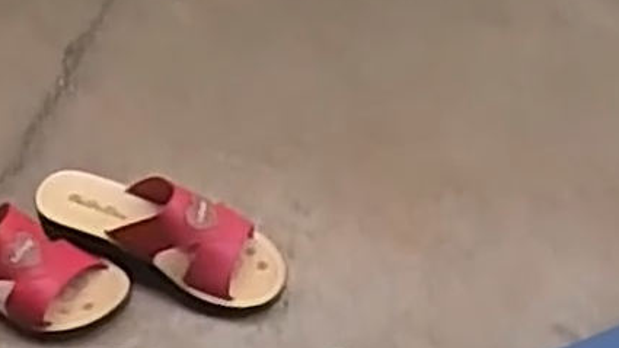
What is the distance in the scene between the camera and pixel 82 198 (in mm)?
938

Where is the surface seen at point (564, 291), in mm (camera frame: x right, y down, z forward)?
(216, 101, 955)

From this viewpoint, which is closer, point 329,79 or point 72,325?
point 72,325

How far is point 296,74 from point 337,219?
184mm

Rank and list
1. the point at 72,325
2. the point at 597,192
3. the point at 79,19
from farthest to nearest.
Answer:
the point at 79,19
the point at 597,192
the point at 72,325

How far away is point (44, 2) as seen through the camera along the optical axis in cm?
115.6

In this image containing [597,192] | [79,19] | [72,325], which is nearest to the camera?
[72,325]

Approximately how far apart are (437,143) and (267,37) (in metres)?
0.217

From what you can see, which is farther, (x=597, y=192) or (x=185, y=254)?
(x=597, y=192)

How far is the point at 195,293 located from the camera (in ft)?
2.982

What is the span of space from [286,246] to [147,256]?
4.85 inches

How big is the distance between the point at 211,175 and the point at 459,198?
0.226 metres

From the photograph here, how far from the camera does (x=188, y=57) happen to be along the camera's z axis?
43.92 inches

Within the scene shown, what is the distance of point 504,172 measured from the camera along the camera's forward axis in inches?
40.48

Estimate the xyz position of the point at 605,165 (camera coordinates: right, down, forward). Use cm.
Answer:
(27.1, -0.7, 104.2)

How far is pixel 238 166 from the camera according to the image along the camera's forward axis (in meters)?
1.025

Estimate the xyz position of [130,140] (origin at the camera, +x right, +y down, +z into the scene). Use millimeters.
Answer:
(-172, -33, 1048)

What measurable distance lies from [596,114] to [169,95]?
411 millimetres

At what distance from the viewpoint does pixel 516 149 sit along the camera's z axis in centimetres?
104.9

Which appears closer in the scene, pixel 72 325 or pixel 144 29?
pixel 72 325

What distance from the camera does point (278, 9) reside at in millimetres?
1152

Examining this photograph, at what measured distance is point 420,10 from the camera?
1.144 m

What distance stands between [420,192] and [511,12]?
10.48 inches
